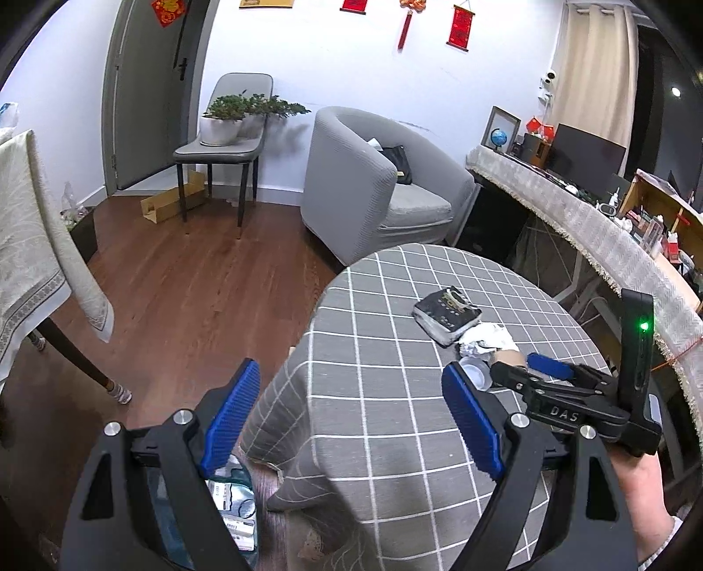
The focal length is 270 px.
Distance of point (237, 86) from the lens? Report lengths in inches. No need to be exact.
42 inches.

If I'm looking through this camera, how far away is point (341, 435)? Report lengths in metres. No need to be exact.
0.17 metres.

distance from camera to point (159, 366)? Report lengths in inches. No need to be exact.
26 inches.

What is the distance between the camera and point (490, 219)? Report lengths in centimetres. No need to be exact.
150 centimetres.

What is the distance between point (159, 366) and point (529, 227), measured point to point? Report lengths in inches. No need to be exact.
82 inches.

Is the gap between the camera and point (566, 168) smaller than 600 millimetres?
No.

